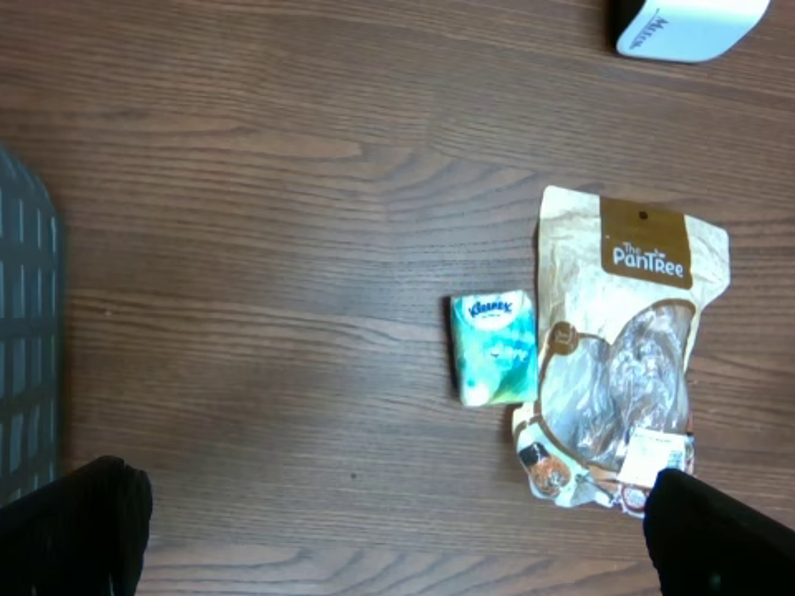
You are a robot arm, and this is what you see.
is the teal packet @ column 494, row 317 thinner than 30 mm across no
